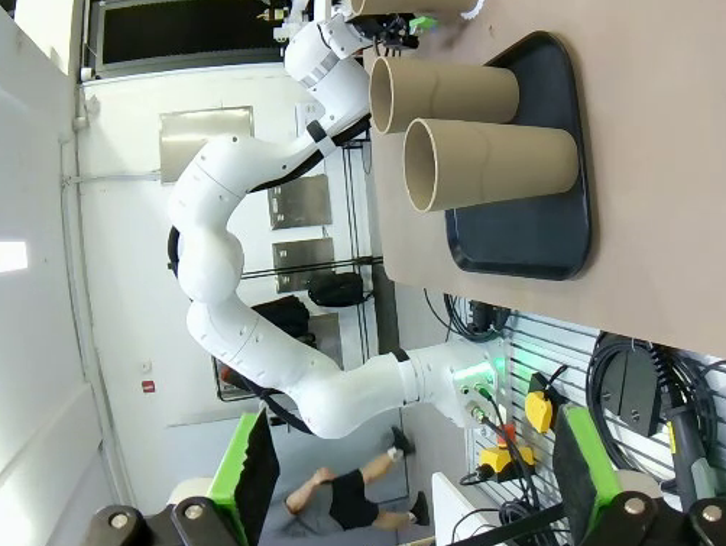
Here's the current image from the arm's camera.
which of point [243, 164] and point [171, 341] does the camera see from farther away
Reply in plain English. Point [171, 341] is farther.
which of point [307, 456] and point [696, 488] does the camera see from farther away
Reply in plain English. Point [307, 456] is farther.
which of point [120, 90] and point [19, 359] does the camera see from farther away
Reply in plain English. Point [120, 90] is farther.
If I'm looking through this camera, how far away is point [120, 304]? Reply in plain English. 12.9 ft from the camera.
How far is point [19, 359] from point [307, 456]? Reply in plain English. ~7.8 ft
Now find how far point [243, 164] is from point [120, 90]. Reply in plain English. Close to 12.5 ft.
